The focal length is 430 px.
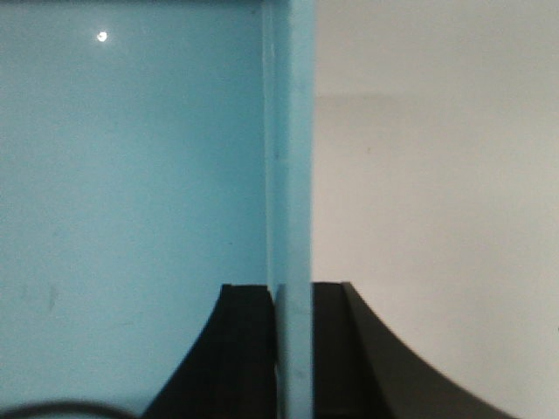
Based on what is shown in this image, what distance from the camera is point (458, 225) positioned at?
269 millimetres

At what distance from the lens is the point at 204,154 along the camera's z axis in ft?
0.656

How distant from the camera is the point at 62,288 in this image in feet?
0.659

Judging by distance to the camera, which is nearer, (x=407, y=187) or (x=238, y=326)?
(x=238, y=326)

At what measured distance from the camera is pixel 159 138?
0.201 meters

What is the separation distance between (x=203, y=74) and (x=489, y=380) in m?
0.246

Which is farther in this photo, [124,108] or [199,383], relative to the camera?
[124,108]

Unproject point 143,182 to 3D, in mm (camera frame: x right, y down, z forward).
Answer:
(-63, -6, 201)

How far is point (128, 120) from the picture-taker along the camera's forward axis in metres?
0.201

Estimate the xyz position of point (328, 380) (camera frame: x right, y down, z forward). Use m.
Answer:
(0.009, 0.033, 0.078)

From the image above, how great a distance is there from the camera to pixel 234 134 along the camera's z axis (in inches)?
7.76

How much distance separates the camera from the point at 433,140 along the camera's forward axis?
269mm

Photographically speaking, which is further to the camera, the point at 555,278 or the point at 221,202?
the point at 555,278

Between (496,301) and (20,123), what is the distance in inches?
11.00

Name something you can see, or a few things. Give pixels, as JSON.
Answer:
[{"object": "dark curved cable", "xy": [51, 408]}]

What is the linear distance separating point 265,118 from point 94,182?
0.084 meters

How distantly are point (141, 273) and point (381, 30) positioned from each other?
0.201 m

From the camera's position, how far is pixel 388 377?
0.072m
